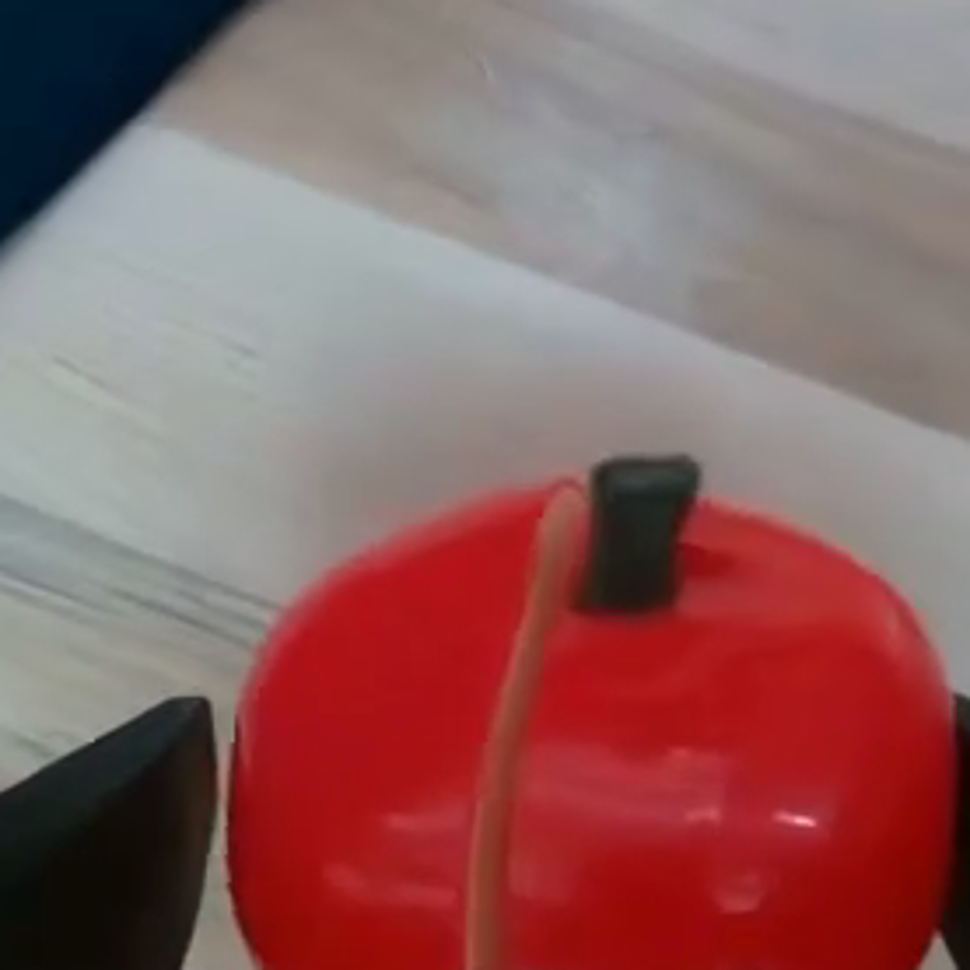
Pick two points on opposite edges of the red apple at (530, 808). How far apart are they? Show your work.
Physical span ≈ 5.4 cm
Opposite edges: (229, 808), (950, 808)
Span in pixels = 950 − 229 = 721 px
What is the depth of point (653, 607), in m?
0.08
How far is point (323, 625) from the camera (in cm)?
9.0
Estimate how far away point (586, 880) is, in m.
0.08
